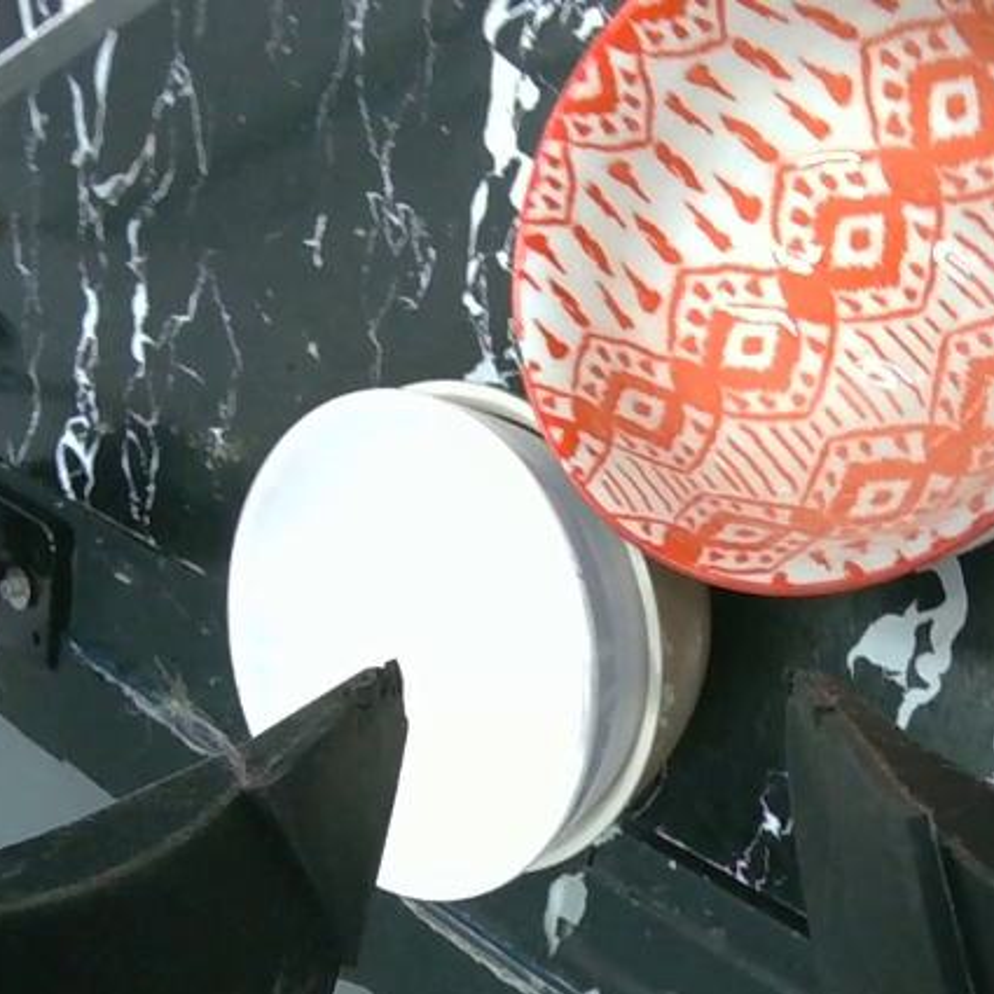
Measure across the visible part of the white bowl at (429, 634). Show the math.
Actual size ~ 11.4 cm
Edges: (270, 456), (621, 816)
Apparent size = sqrt((621 - 270)**2 + (816 - 456)**2) = 503 px
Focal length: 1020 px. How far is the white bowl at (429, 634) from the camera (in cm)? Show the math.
Depth = focal length * actual size / apparent size = 1020 * 11.4 / 503 = 23.1 cm
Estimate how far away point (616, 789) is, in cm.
21.2
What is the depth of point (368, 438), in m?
0.215
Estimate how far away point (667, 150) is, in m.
0.206
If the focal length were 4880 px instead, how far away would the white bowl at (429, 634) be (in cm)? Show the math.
Depth = focal length * actual size / apparent size = 4880 * 11.4 / 503 = 110.6 cm
